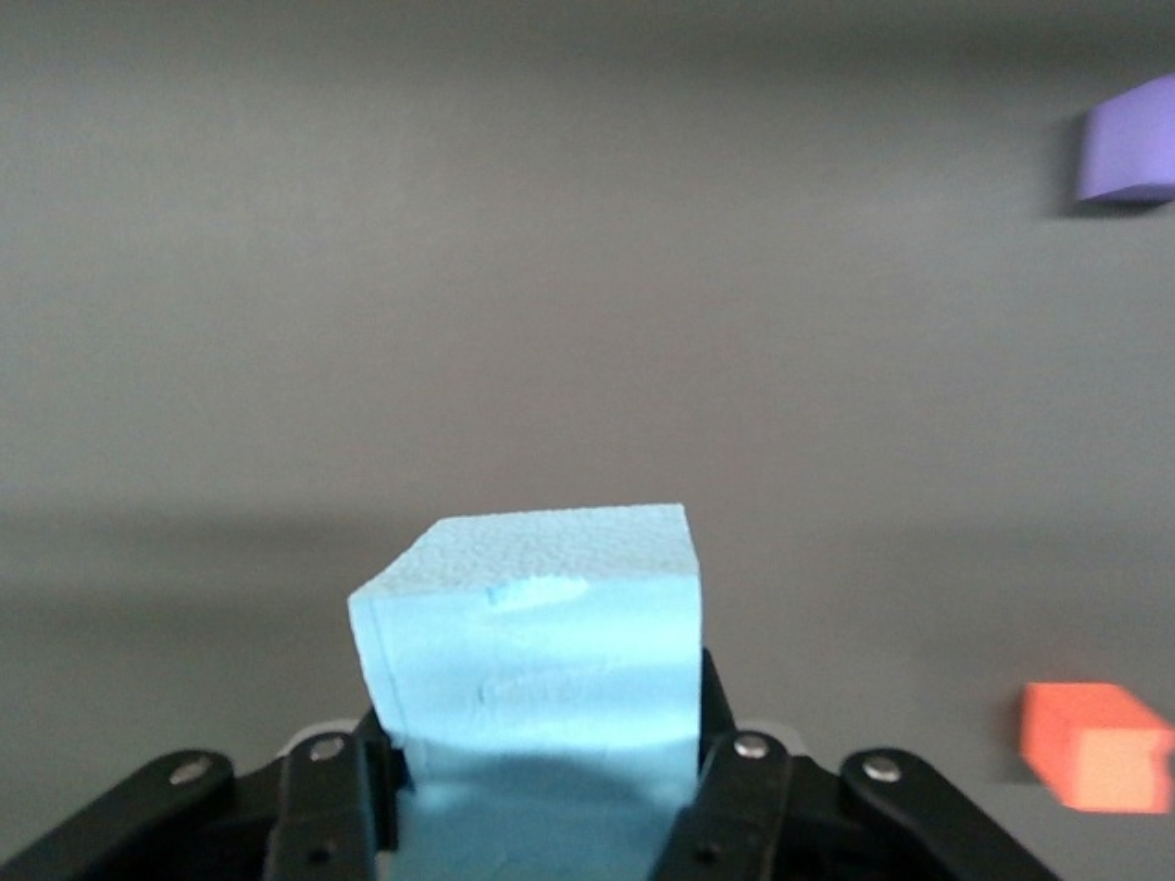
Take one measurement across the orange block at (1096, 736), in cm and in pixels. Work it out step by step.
Physical size ~ 8.7 cm
Edge pixels: (1096, 683), (1096, 812)
Size in the image = 812 - 683 = 129 px
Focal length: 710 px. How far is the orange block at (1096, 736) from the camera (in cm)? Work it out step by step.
Distance = focal length * physical size / size in the image = 710 * 8.7 / 129 = 47.9 cm
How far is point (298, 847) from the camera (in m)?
0.088
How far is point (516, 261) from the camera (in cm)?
50.8
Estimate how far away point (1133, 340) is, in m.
0.487
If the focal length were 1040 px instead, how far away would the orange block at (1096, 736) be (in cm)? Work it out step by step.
Distance = focal length * physical size / size in the image = 1040 * 8.7 / 129 = 70.1 cm
